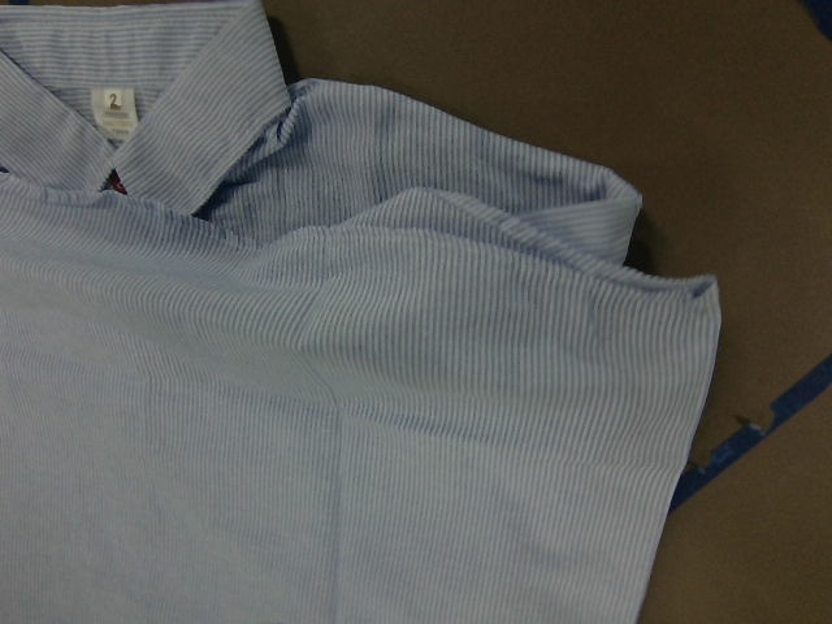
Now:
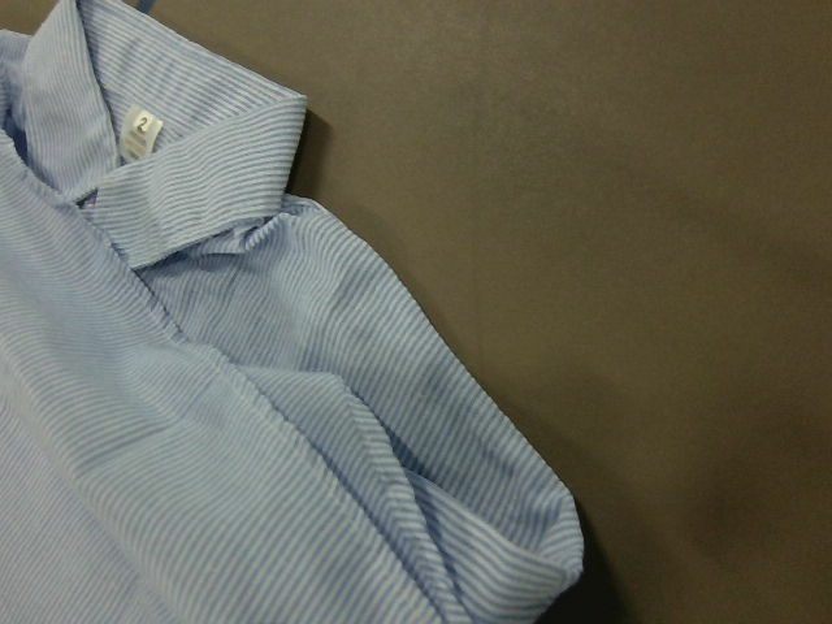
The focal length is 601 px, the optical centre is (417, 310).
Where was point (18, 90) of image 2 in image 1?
out of view
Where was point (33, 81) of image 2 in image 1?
out of view
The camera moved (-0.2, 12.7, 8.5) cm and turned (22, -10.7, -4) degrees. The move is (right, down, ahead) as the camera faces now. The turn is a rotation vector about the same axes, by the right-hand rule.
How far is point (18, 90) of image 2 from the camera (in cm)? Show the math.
Same point in image 1: out of view, so can't triangulate
Depth by eye ≈ 28.7 cm
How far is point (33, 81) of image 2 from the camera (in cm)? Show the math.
Same point in image 1: out of view, so can't triangulate
Depth by eye ≈ 27.4 cm
